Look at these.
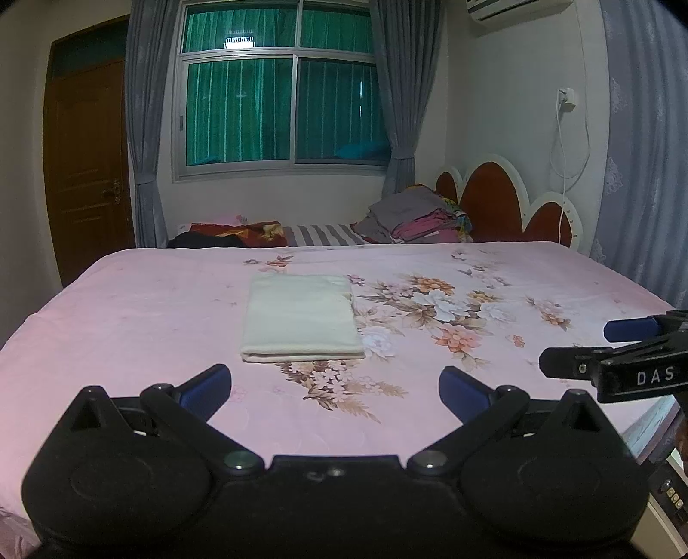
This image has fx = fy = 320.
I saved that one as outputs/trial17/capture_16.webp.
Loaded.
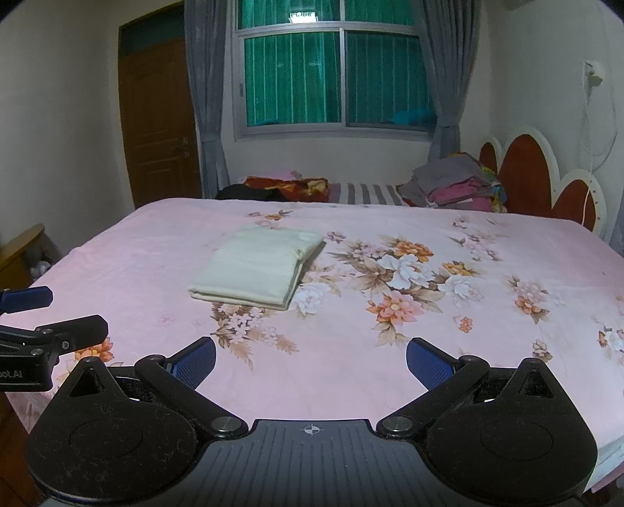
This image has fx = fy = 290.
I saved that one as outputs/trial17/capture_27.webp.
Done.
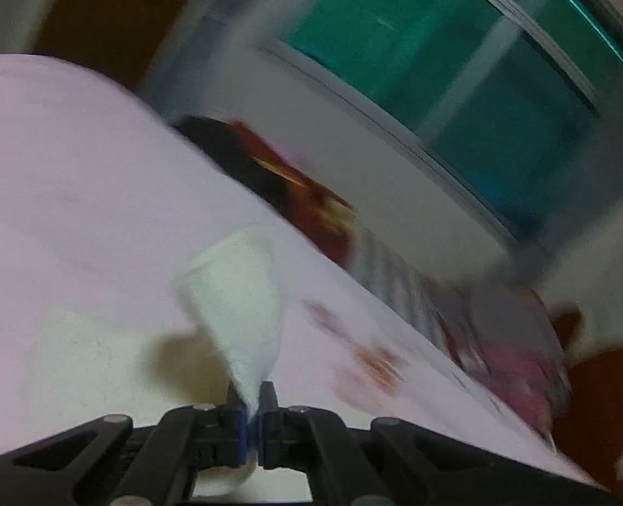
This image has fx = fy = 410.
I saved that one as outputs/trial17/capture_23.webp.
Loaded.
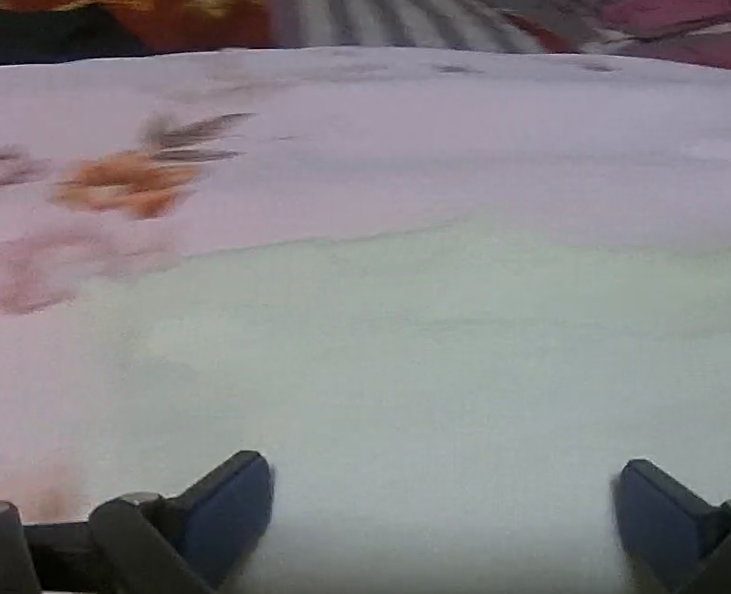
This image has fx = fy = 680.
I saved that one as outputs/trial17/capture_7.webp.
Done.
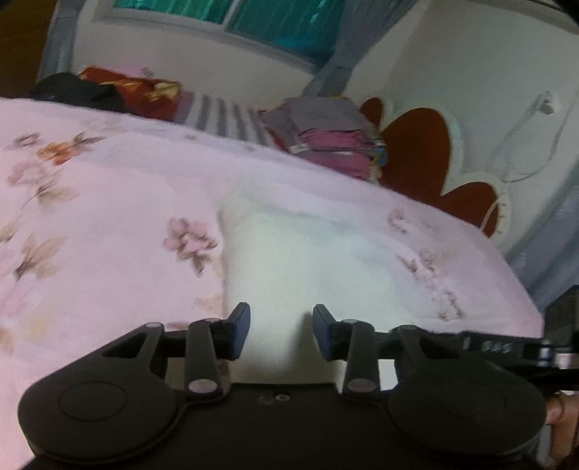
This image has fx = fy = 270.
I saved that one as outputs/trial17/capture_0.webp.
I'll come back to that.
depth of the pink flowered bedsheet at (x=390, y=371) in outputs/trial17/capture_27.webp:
0.3 m.
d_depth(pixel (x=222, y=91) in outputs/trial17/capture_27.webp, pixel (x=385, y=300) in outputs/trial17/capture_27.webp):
1.4 m.
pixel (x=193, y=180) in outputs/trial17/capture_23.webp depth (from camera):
0.4 m.
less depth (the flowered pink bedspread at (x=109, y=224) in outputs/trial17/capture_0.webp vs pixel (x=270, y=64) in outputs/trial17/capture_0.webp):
The flowered pink bedspread at (x=109, y=224) in outputs/trial17/capture_0.webp.
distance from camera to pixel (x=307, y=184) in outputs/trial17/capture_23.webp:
1.4 m.
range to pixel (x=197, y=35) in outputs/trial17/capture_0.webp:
1.2 m.
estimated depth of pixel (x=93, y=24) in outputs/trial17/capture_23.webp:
1.6 m.
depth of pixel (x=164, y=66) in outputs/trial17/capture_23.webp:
1.5 m.
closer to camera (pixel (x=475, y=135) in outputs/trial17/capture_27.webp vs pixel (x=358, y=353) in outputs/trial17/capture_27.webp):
Pixel (x=358, y=353) in outputs/trial17/capture_27.webp.
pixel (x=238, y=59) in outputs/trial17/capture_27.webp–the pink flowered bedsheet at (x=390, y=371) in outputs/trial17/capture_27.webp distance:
2.4 m.
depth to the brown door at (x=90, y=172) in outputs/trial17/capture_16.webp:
1.7 m.
